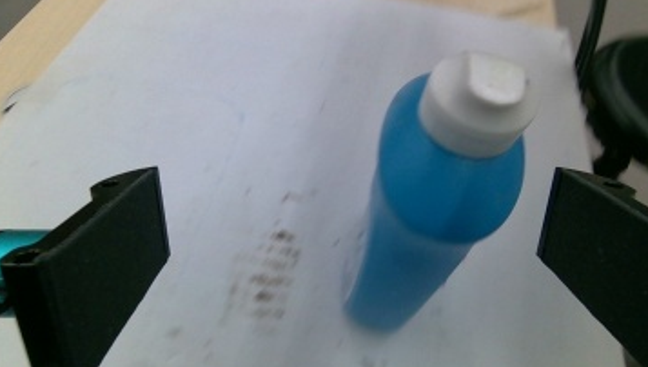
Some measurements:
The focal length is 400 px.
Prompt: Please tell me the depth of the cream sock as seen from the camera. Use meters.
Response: There isn't a cream sock in this view.

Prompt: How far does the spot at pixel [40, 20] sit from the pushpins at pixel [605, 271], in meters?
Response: I don't see any pushpins in this image.

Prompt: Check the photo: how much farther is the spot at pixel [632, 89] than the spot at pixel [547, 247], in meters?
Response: 0.504 metres

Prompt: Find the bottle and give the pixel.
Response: [441, 198]

